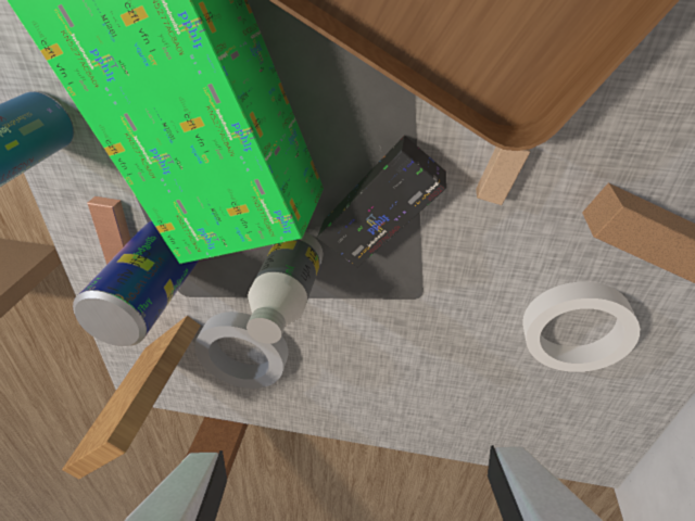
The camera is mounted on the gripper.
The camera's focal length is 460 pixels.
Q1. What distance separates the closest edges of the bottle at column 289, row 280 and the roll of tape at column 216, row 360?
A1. 9.2 centimeters.

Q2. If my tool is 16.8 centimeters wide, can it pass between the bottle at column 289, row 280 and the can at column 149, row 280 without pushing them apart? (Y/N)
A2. N.

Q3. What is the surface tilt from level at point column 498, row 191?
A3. 0 degrees.

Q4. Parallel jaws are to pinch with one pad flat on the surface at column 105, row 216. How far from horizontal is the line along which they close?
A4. 90 degrees.

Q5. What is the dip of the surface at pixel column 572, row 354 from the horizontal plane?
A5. 90 degrees.

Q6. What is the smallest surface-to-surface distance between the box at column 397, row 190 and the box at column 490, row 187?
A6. 3.0 centimeters.

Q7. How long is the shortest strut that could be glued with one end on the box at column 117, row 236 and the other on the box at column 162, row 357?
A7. 8.6 centimeters.

